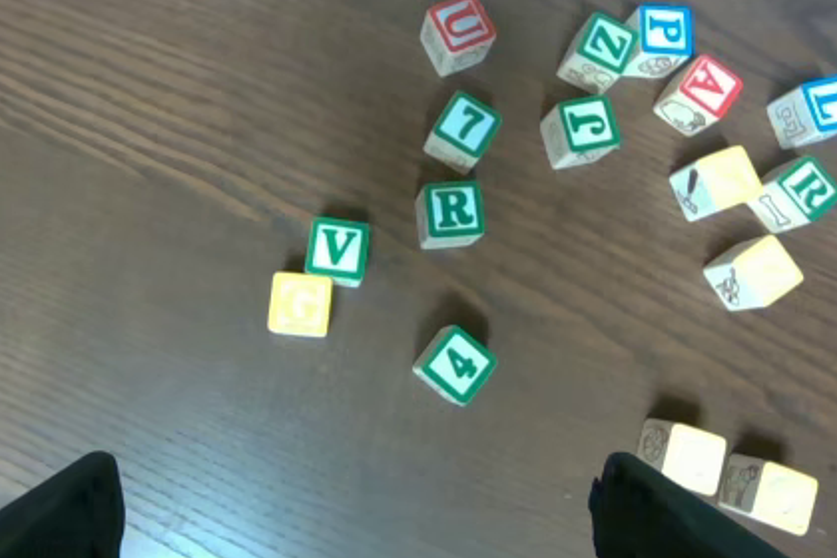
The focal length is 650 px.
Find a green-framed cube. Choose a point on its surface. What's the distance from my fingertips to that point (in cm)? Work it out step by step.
Where the fingertips would meet: at (346, 490), depth ≈ 9.5 cm
Green-framed cube: at (337, 238), depth ≈ 33.7 cm
Forward = object depth - fingertip depth = 33.7 - 9.5 = 24.2 cm
Right of the fingertips ≈ -0.7 cm
Down from the fingertips ≈ -4.6 cm
Straight-line distance = sqrt(forward^2 + right^2 + down^2) = sqrt(24.2^2 + (-0.7)^2 + (-4.6)^2) = 24.6 cm
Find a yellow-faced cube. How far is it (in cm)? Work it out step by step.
Position in the image: (301, 291)
Opposite edges: (297, 335), (303, 276)
Size in the image = sqrt((303 - 297)^2 + (335 - 276)^2) = 59 px
Real size ≈ 3.0 cm
Depth = focal length * real size / size in the image = 650 * 3.0 / 59 = 33.1 cm
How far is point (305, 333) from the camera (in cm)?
32.9
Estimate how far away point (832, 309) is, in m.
0.378
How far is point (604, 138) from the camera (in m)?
0.354
